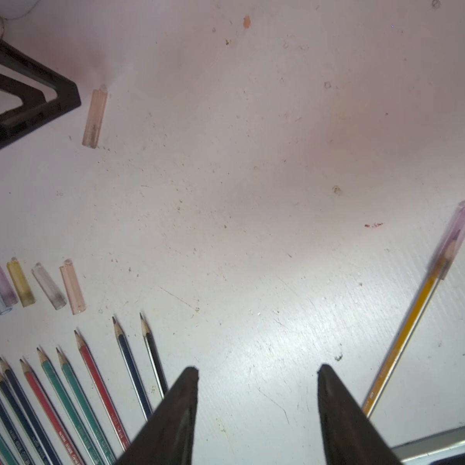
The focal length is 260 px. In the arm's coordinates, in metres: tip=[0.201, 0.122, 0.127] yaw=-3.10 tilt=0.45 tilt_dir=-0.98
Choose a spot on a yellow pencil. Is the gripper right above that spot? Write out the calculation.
Yellow pencil: pixel (412, 322)
Where the gripper would land: (298, 285)
Error right in the image ≈ 0.086 m
Error up in the image ≈ -0.022 m
Image right, in the arm's axes = (cos(yaw), sin(yaw)) = (cos(-3.10), sin(-3.10)) = (-0.999, -0.042)
Image up, in the arm's axes = (-sin(yaw), cos(yaw)) = (0.042, -0.999)
Move = error right × image right + error up × image up = 0.086 × (-0.999, -0.042) + (-0.022) × (0.042, -0.999) = (-0.087, 0.018) m
Goal = tip + move = (0.201, 0.122) + (-0.087, 0.018) = (0.114, 0.140) m
Distance to move = √((-0.087)² + 0.018²) = 0.089 m
Lined up (within 0.02 m)? 0.089 ≥ 0.02, so no
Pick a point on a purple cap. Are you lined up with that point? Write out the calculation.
Purple cap: pixel (458, 233)
Where the gripper would land: (298, 285)
Error right in the image ≈ 0.113 m
Error up in the image ≈ 0.042 m
Image right, in the arm's axes = (cos(yaw), sin(yaw)) = (cos(-3.10), sin(-3.10)) = (-0.999, -0.042)
Image up, in the arm's axes = (-sin(yaw), cos(yaw)) = (0.042, -0.999)
Move = error right × image right + error up × image up = 0.113 × (-0.999, -0.042) + 0.042 × (0.042, -0.999) = (-0.111, -0.047) m
Goal = tip + move = (0.201, 0.122) + (-0.111, -0.047) = (0.090, 0.075) m
Distance to move = √((-0.111)² + (-0.047)²) = 0.121 m
Lined up (within 0.02 m)? 0.121 ≥ 0.02, so no
